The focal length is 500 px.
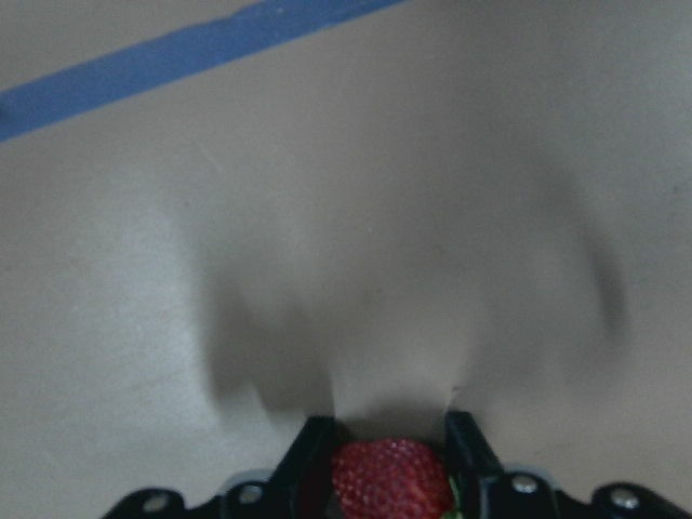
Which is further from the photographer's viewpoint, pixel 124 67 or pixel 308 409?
pixel 308 409

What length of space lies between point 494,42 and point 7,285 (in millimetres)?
134

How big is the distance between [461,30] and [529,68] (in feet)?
0.064

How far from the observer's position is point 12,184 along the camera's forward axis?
0.388 feet

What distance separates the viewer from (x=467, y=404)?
149 millimetres

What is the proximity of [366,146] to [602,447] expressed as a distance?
0.397 feet

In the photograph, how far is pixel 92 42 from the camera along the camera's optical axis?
0.112m

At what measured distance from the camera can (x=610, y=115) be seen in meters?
0.129

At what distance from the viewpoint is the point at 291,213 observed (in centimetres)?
12.7

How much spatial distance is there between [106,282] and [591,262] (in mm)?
130

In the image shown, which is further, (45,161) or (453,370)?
(453,370)

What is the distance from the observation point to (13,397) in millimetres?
133

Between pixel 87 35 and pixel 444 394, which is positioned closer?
pixel 87 35

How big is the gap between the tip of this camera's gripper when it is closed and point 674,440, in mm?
93

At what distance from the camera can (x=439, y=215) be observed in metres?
0.132

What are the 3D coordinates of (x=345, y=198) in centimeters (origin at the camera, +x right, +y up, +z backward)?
(-0.1, 1.6, -12.8)

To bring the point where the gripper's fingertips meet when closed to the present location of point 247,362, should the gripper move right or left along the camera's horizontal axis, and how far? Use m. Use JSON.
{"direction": "left", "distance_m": 0.040}

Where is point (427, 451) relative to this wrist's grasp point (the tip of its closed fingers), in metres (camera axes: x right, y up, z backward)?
(0.011, 0.003, 0.016)

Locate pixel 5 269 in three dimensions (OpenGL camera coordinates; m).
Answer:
(-0.084, -0.002, -0.124)

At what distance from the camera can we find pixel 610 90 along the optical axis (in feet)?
0.417

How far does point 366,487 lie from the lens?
12.9 centimetres

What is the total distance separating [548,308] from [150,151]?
0.373ft

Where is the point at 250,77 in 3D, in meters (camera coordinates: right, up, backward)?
(-0.023, 0.043, -0.117)
